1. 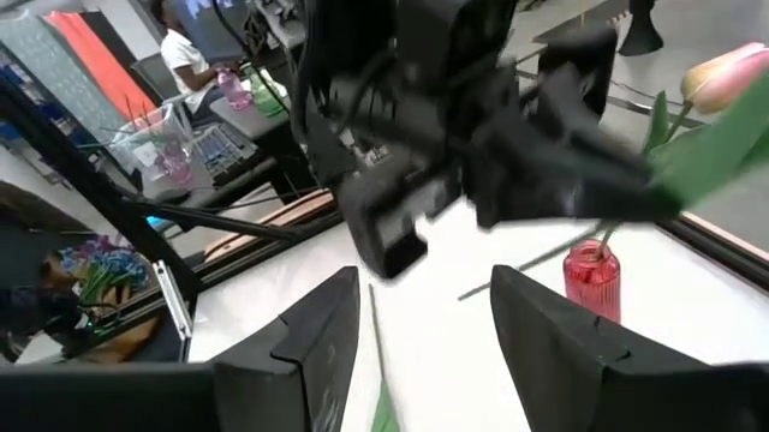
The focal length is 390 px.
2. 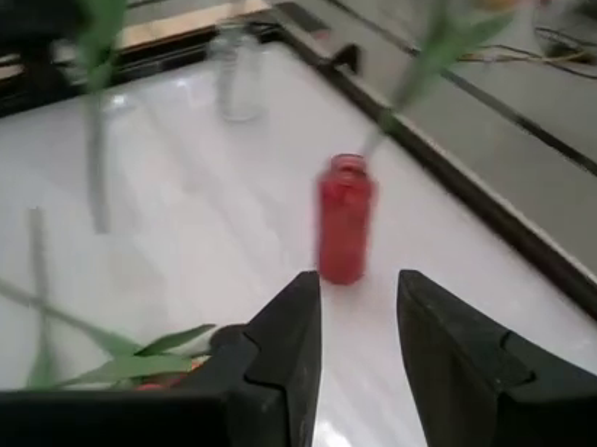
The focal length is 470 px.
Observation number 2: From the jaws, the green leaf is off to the left as seen in the photo.
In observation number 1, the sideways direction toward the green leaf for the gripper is right.
